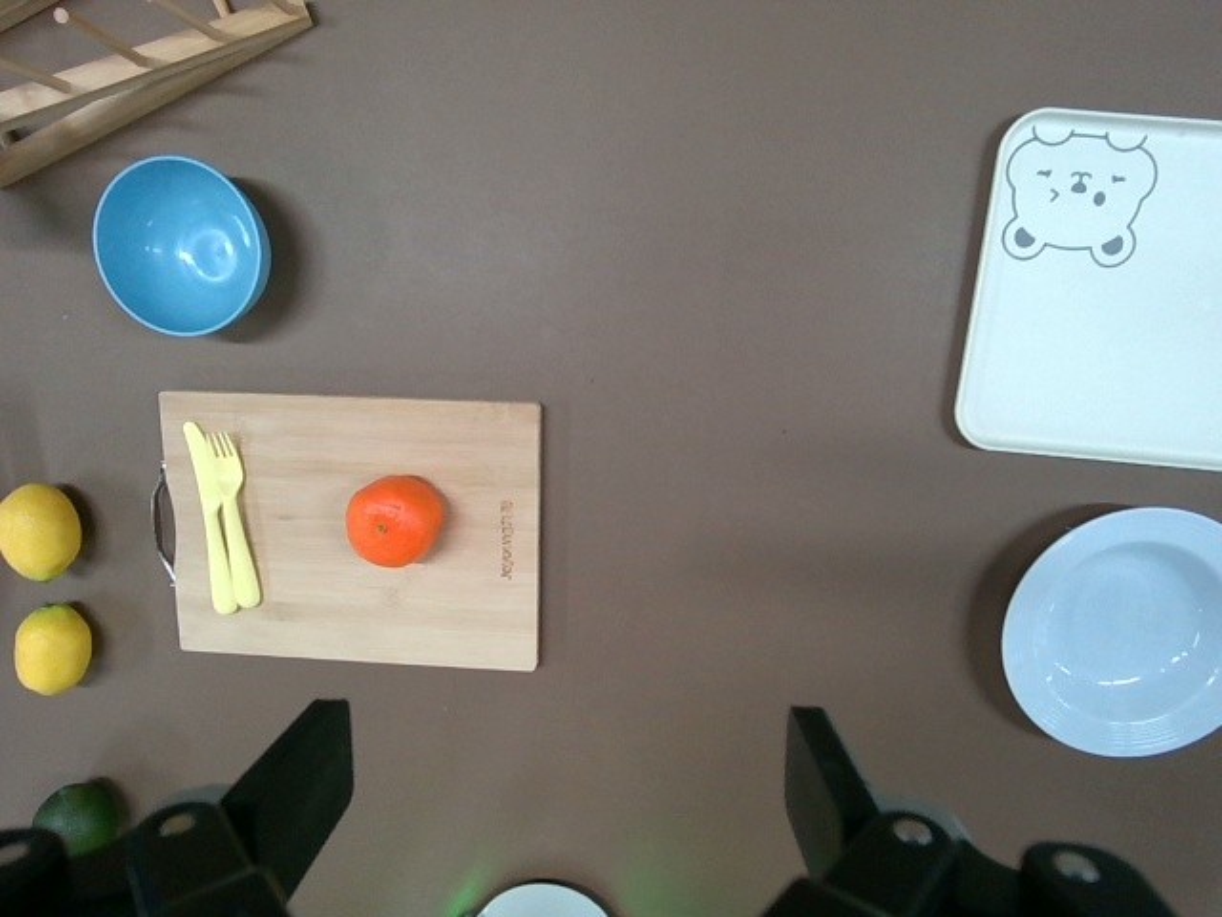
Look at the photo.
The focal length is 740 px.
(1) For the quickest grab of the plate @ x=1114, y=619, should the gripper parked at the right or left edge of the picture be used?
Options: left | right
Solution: right
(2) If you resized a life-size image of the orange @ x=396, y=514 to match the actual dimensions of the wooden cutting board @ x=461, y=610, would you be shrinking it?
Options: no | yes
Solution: no
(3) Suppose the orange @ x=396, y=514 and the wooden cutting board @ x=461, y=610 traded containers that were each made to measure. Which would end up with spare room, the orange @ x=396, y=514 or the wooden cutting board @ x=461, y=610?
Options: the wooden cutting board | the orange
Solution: the orange
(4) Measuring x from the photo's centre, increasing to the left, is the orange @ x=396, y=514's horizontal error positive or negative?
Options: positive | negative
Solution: positive
